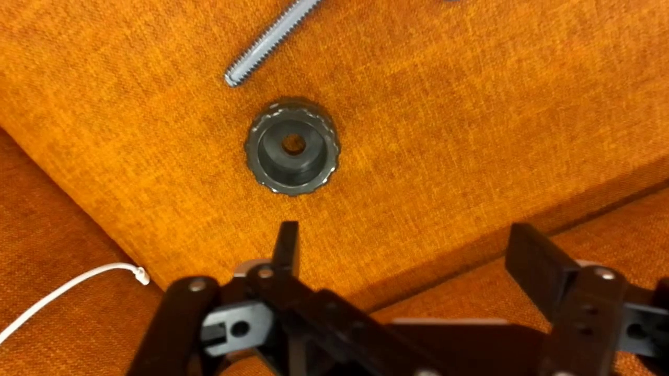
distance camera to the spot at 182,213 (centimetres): 29
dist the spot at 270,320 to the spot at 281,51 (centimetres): 18
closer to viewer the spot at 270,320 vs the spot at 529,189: spot at 270,320
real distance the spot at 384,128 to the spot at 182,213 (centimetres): 16
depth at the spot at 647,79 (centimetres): 26
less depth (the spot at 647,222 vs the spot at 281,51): spot at 281,51
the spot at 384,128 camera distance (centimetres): 27
